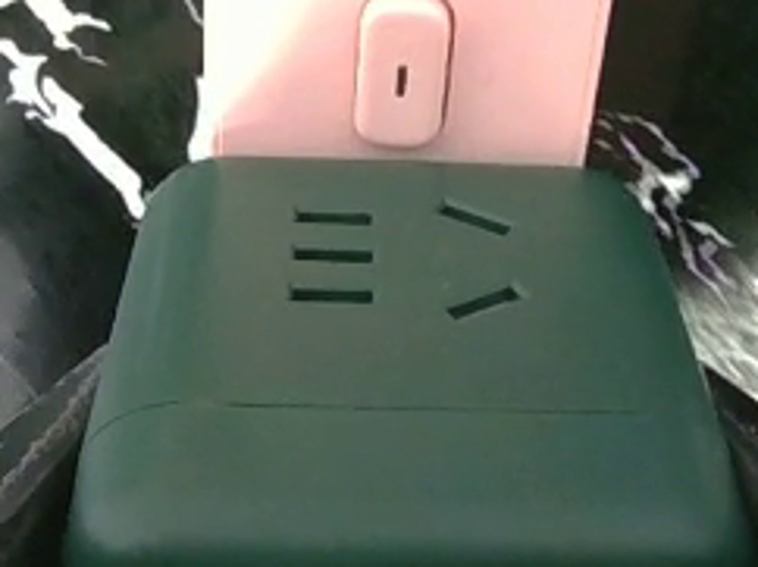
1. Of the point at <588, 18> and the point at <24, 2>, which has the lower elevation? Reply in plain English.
It's the point at <24, 2>.
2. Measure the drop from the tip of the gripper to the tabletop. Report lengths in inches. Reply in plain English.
The tips are 1.7 inches up.
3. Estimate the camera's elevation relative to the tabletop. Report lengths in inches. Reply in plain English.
The camera is at 6.0 inches.
